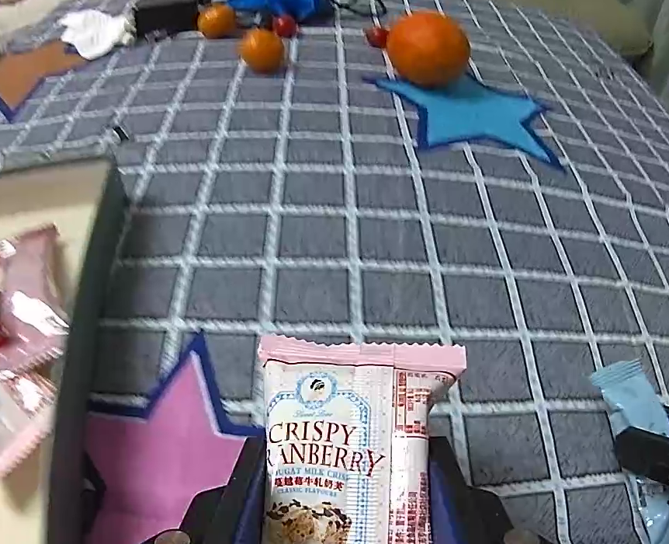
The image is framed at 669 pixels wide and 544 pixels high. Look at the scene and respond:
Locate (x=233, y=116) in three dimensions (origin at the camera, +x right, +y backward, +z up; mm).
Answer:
(-72, -326, 112)

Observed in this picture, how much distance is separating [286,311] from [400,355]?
11.0 centimetres

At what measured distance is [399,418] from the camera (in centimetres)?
11.0

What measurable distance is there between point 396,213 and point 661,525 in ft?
0.705

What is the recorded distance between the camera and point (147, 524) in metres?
0.154

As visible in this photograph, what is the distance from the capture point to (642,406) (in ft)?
0.585

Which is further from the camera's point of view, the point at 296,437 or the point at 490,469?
the point at 490,469

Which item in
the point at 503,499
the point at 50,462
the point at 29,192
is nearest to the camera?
the point at 50,462

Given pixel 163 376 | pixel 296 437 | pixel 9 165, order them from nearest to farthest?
pixel 296 437 < pixel 163 376 < pixel 9 165

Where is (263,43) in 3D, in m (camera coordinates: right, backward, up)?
(-0.058, -0.356, 0.188)

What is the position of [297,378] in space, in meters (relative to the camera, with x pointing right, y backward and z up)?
(-0.009, -0.119, -0.027)

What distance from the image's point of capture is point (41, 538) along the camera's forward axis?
0.111 m

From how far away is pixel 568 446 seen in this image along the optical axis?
0.189 m

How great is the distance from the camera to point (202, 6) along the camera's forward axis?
42.7cm

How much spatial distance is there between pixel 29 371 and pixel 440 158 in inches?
10.67

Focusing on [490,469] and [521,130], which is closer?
[490,469]

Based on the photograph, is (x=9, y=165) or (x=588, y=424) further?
(x=9, y=165)

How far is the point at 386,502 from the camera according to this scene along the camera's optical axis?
0.098 meters

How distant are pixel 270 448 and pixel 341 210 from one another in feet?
0.587

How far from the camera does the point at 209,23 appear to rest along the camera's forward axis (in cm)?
40.1

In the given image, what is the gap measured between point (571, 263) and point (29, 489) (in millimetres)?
304

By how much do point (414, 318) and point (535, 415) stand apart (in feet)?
0.243

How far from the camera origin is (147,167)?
28.5cm
